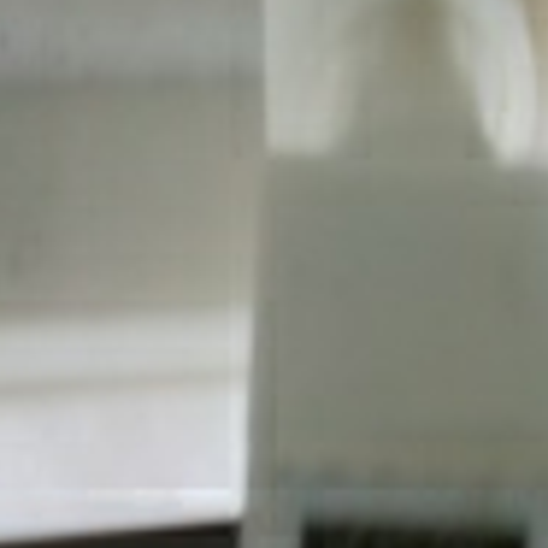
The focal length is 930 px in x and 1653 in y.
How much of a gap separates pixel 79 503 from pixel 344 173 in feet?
0.246

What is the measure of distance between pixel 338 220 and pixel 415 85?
0.062ft

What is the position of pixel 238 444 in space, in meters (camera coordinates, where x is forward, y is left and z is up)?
(0.139, 0.005, -0.014)

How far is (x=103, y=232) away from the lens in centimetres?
13.3

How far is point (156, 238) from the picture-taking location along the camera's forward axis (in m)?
0.133

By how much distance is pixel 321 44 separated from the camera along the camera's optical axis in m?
0.104

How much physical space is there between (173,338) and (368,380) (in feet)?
0.188

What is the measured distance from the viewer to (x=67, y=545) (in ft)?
0.674

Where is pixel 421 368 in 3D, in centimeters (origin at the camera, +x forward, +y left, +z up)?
(7.6, -1.2, -0.4)

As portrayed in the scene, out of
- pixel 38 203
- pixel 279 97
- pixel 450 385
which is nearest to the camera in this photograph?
pixel 450 385

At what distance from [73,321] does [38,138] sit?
0.019 m

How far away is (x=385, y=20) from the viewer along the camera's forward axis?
0.101m

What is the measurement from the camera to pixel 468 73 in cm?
10.3

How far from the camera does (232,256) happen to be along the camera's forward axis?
0.132 metres

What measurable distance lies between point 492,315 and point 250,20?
0.225 ft

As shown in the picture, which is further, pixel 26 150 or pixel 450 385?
pixel 26 150

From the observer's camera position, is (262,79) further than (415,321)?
Yes

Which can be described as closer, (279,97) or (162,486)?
(279,97)

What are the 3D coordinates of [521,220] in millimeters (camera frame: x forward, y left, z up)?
(79, -22, 3)

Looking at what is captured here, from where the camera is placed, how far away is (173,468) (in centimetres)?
14.1

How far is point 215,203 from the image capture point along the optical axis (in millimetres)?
135

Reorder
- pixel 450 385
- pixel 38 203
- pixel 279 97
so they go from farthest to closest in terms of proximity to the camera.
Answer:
pixel 38 203 → pixel 279 97 → pixel 450 385
